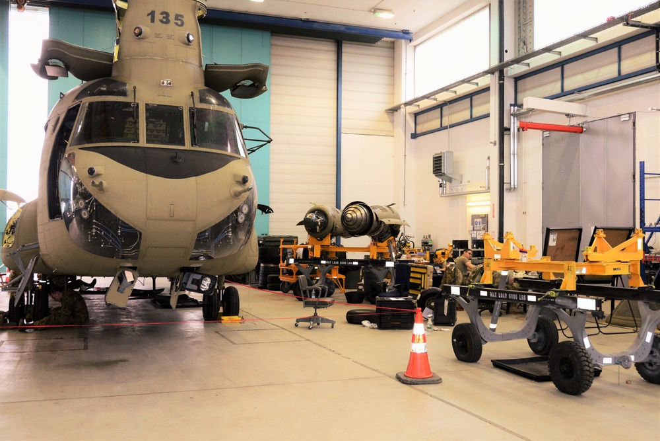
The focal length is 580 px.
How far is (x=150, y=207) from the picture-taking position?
600cm

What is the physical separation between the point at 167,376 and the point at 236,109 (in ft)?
54.1

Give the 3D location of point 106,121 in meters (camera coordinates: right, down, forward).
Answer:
(-2.60, -1.14, 6.73)

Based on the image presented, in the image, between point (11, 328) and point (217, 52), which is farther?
point (217, 52)

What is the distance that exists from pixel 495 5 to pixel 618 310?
10698mm

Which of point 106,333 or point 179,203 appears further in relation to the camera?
point 106,333

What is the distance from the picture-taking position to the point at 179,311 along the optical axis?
36.4ft

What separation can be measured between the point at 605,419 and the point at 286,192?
716 inches

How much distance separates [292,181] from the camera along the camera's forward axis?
2222 cm

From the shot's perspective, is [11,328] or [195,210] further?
[11,328]

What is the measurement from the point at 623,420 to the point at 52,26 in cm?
2041

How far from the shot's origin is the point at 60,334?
823cm

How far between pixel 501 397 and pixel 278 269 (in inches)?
466

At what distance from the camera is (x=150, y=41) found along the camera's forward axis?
7523 mm

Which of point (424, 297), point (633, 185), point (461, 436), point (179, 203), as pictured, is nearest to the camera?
point (461, 436)

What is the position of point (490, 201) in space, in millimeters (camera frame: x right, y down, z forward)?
(4955, -572, 17891)

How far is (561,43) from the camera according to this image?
1456 centimetres

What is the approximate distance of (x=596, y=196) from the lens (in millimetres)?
14391

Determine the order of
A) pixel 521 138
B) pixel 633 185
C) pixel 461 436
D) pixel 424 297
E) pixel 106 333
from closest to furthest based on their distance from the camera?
pixel 461 436 < pixel 106 333 < pixel 424 297 < pixel 633 185 < pixel 521 138

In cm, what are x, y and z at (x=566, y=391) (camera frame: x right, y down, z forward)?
(214, 155, 523)

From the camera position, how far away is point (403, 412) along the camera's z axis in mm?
4613

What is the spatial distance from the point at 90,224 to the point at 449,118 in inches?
652

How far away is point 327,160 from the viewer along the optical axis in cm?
2278
